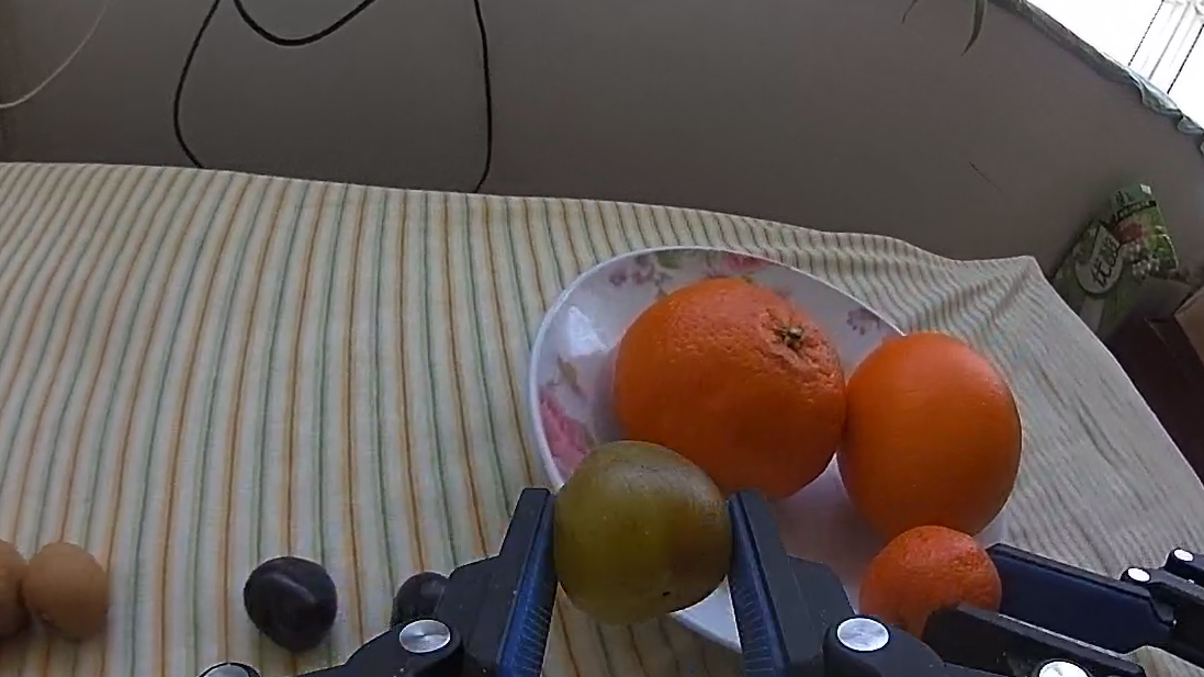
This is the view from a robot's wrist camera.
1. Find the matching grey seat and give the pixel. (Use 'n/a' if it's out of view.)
n/a
